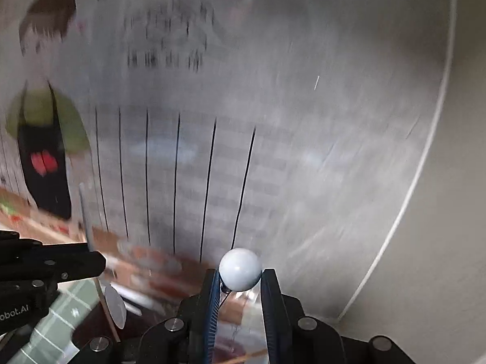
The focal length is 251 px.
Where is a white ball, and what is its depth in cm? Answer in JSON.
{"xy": [240, 269], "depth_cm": 11.6}
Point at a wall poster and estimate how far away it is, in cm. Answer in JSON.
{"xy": [160, 98], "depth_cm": 24.2}
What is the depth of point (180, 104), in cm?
24.1
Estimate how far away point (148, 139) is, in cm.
26.9
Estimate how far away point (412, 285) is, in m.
0.19
